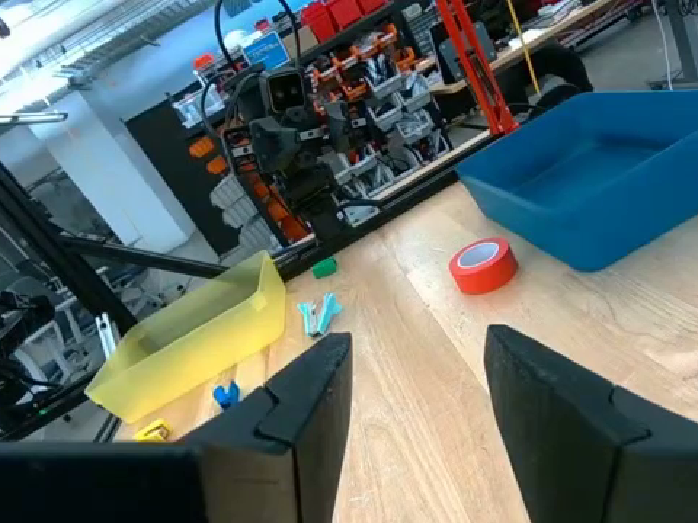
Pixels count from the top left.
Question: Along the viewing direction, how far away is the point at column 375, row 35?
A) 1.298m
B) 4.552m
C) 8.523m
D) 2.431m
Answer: D)

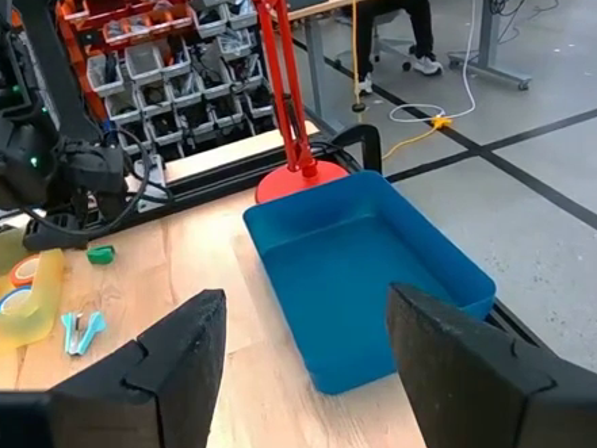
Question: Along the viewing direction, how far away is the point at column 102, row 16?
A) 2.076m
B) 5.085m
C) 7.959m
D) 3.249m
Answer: A)

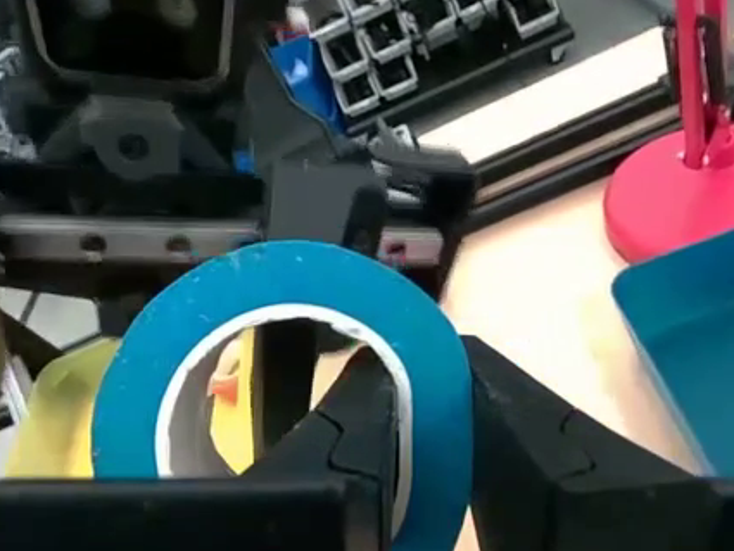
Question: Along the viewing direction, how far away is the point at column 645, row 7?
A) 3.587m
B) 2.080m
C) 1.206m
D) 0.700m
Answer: B)

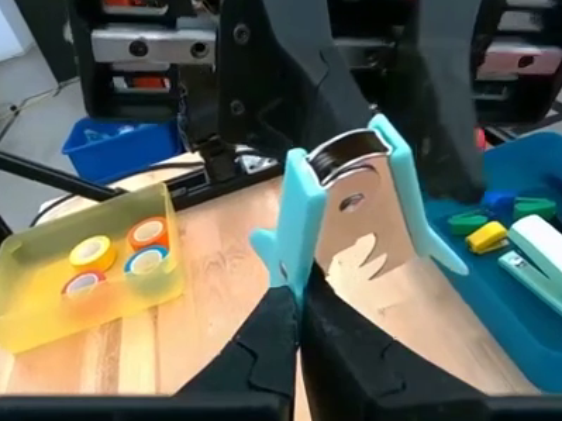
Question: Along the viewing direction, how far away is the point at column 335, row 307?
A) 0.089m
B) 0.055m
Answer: A)

